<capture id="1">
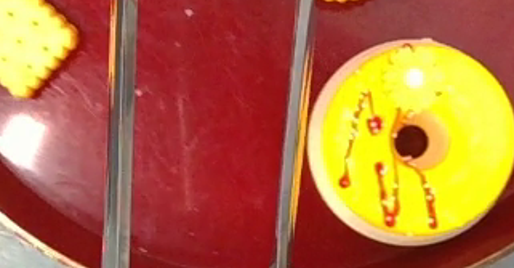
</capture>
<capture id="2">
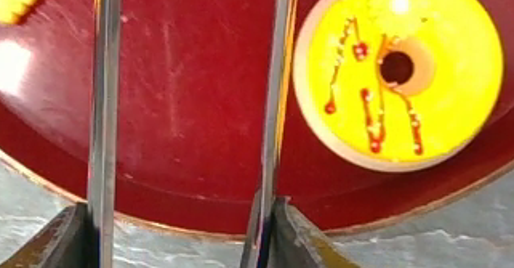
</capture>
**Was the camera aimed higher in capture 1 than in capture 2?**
Yes

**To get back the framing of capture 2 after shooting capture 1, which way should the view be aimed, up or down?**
Down

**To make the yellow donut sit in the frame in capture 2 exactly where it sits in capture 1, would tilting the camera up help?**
Yes

